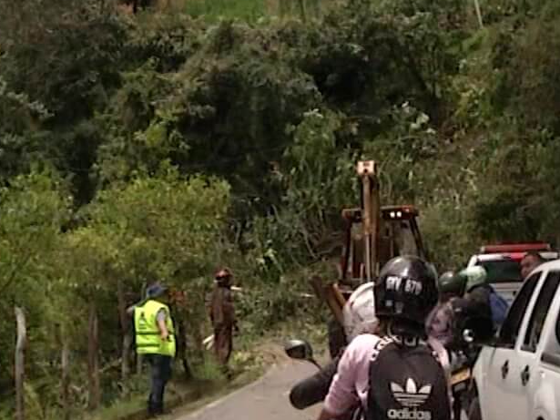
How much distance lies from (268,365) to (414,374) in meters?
21.1

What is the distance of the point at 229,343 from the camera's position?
26.2 metres

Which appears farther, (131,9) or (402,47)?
(131,9)

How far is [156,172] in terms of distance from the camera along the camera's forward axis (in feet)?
117

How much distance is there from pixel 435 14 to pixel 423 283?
3524cm

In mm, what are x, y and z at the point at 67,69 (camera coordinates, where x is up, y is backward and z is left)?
(3978, -41381, 6026)

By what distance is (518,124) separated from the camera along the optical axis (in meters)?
22.9

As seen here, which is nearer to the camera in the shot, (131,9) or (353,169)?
(353,169)

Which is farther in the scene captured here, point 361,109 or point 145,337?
point 361,109

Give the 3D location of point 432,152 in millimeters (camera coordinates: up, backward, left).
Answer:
(1477, -37224, -3931)

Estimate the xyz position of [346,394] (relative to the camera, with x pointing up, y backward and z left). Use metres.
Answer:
(-0.89, -6.93, -0.32)

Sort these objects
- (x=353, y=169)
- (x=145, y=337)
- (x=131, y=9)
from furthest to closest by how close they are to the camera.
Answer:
(x=131, y=9)
(x=353, y=169)
(x=145, y=337)

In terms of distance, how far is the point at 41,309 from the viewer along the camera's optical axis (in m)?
23.7

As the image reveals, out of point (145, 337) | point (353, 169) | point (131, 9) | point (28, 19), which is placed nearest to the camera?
point (145, 337)

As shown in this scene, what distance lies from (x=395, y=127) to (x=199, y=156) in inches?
210

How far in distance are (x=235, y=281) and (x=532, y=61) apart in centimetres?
1493

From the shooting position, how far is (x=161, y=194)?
87.2 feet

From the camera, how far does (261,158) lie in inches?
1529

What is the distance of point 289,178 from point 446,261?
7742mm

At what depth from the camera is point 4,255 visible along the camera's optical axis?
2129 centimetres

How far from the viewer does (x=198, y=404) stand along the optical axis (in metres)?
21.8

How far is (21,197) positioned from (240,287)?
39.1ft

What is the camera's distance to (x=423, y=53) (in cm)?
4082
